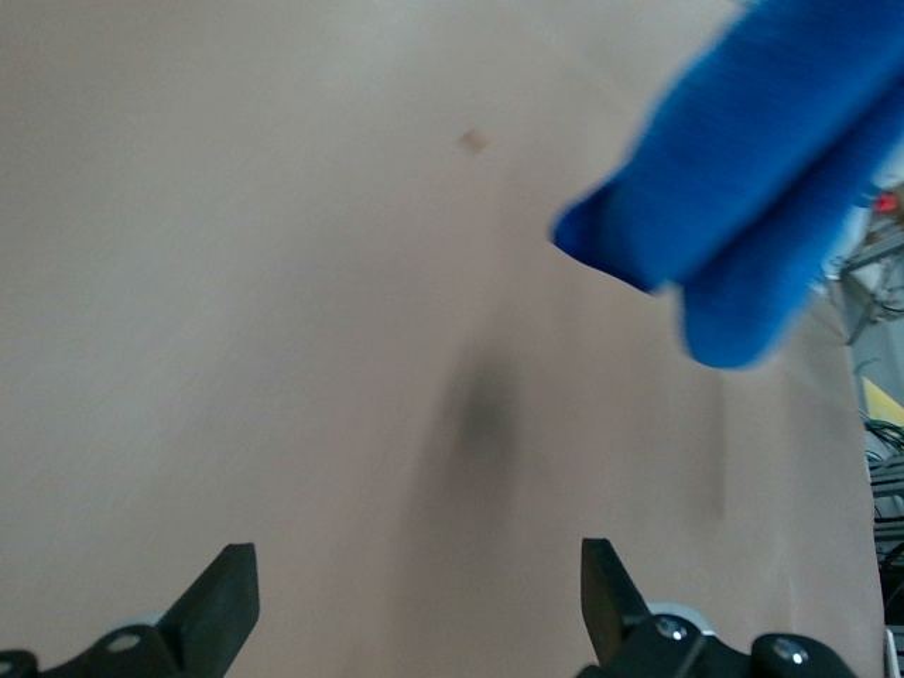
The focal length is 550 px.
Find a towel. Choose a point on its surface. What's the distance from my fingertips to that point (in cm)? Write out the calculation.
Where the fingertips would meet: pixel (421, 551), depth: about 16.4 cm
Towel: pixel (749, 226), depth: about 27.2 cm
Ahead = object depth - fingertip depth = 27.2 - 16.4 = 10.8 cm
Right of the fingertips: about 15.7 cm
Down from the fingertips: about -12.2 cm
Total distance = sqrt(ahead^2 + right^2 + down^2) = sqrt(10.8^2 + 15.7^2 + (-12.2)^2) = 22.6 cm
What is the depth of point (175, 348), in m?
0.34
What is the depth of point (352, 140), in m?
0.49
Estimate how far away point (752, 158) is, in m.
0.24
